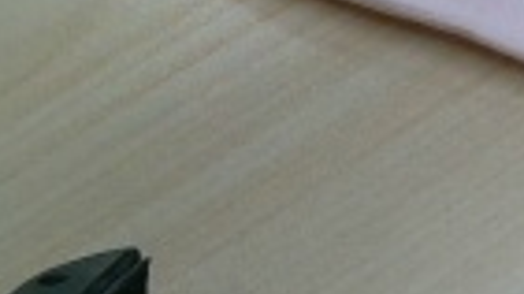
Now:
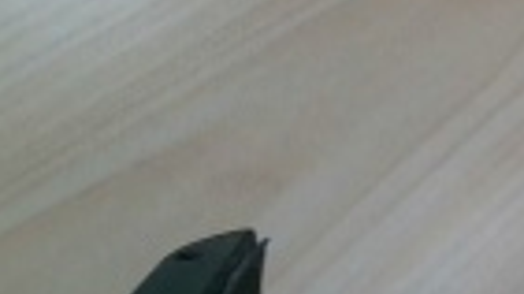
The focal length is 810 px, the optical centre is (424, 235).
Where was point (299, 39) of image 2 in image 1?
out of view
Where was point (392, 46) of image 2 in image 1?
out of view
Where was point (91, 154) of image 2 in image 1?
out of view
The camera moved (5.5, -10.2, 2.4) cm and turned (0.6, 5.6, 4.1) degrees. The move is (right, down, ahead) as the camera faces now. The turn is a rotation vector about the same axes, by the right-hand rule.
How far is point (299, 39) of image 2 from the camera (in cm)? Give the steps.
Same point in image 1: out of view, so can't triangulate
Estimated depth ≈ 16.9 cm
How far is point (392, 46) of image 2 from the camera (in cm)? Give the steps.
Same point in image 1: out of view, so can't triangulate
Estimated depth ≈ 17.0 cm
